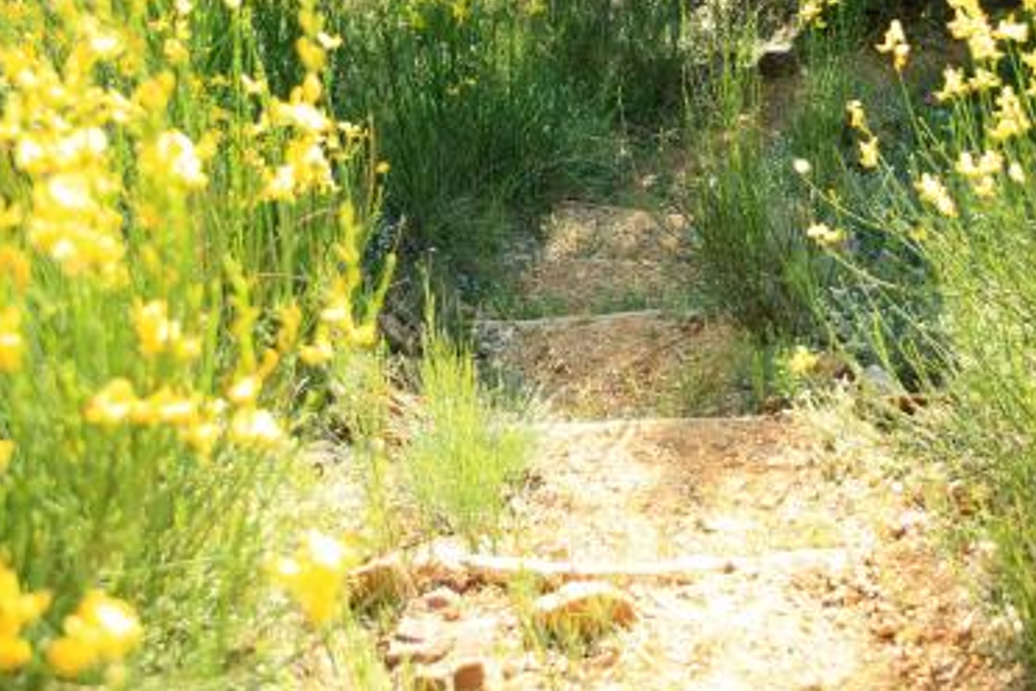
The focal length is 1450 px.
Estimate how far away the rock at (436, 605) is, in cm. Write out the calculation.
Opposite edges: (417, 603), (462, 603)
Real span ≈ 7.3 cm
Span in the image = 462 − 417 = 45 px
Depth = focal length × real span ÷ span in the image = 1450 × 7.3 ÷ 45 = 235.2 cm
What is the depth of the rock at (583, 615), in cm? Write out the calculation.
Opposite edges: (536, 629), (626, 594)
Real span ≈ 15.1 cm
Span in the image = √((626 − 536)² + (629 − 594)²) = 97 px
Depth = focal length × real span ÷ span in the image = 1450 × 15.1 ÷ 97 = 225.7 cm
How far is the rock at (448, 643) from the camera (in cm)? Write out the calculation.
Opposite edges: (386, 641), (498, 635)
Real span ≈ 17.3 cm
Span in the image = √((498 − 386)² + (641 − 635)²) = 112 px
Depth = focal length × real span ÷ span in the image = 1450 × 17.3 ÷ 112 = 224.0 cm
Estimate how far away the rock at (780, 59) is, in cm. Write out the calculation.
Opposite edges: (756, 62), (798, 62)
Real span ≈ 21.1 cm
Span in the image = 798 − 756 = 42 px
Depth = focal length × real span ÷ span in the image = 1450 × 21.1 ÷ 42 = 728.5 cm
